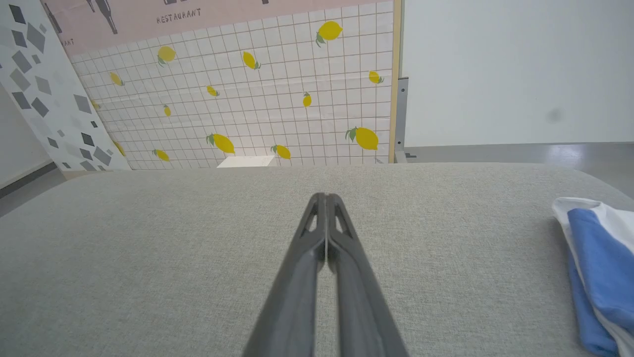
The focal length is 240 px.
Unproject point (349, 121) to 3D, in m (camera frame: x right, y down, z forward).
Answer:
(0.119, -0.200, 0.873)

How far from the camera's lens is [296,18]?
73.5 cm

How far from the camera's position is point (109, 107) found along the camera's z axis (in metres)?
1.042

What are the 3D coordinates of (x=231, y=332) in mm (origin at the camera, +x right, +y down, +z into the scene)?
(-67, 122, 189)

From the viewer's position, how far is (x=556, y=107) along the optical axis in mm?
884

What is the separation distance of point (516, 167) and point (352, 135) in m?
0.579

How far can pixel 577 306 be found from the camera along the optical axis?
0.544 feet

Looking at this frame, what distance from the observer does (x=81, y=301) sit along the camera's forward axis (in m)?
0.231

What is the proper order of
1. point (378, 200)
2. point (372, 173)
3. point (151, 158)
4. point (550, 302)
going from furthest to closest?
point (151, 158), point (372, 173), point (378, 200), point (550, 302)

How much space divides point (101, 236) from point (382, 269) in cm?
36.2

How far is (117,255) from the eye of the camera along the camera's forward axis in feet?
0.923

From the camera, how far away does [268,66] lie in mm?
826

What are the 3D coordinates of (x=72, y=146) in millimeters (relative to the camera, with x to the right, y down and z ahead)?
(-1275, -163, 1218)

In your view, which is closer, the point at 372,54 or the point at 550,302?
the point at 550,302

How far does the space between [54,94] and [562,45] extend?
2.059 metres

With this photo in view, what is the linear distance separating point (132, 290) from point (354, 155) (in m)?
0.801

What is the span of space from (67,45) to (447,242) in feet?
4.732

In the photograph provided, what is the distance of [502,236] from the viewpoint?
0.240 m

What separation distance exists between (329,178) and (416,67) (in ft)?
2.485

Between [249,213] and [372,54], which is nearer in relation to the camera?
[249,213]

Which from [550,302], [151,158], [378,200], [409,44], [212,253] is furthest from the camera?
[151,158]

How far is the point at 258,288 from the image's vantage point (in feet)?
0.723

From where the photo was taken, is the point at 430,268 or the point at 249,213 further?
the point at 249,213
